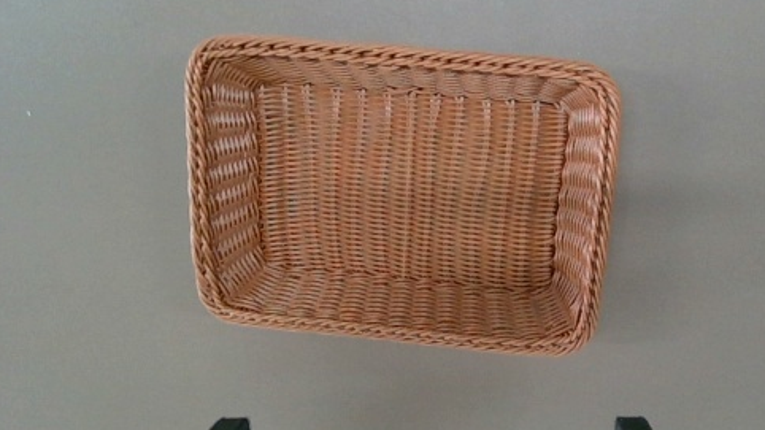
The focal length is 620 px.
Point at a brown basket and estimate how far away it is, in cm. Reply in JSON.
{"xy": [395, 192], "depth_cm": 55.4}
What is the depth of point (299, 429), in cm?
62.0
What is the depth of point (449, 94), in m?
0.527
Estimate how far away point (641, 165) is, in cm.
53.7
